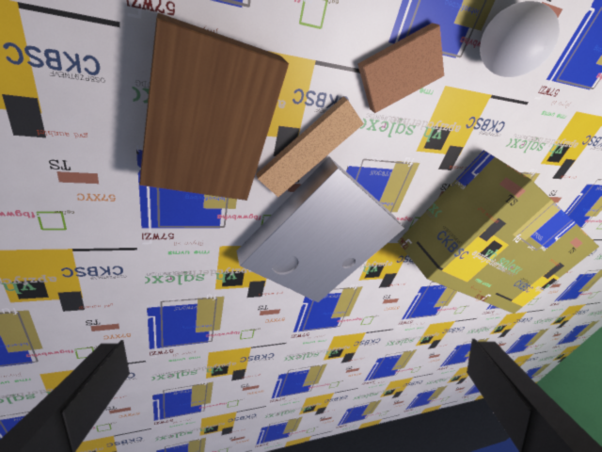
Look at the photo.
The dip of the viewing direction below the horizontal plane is 48 deg.
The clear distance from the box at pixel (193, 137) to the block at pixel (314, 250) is 46mm.
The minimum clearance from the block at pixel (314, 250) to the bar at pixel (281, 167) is 8mm.
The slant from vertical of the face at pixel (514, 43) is 41 deg.
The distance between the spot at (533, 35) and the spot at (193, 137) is 263mm.
